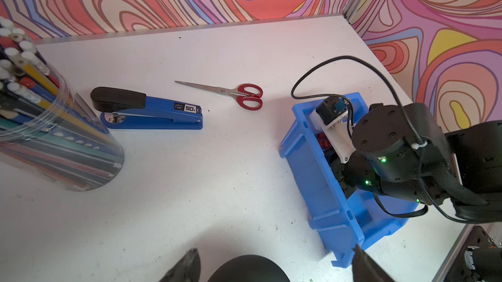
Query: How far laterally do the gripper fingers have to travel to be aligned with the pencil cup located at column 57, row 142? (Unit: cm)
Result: 21.3 centimeters left
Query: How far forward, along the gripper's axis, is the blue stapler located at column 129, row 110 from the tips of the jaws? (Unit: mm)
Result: 225 millimeters
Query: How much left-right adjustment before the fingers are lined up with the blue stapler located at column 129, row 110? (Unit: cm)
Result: 22.0 centimeters left
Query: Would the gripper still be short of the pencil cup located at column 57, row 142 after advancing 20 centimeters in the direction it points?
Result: No
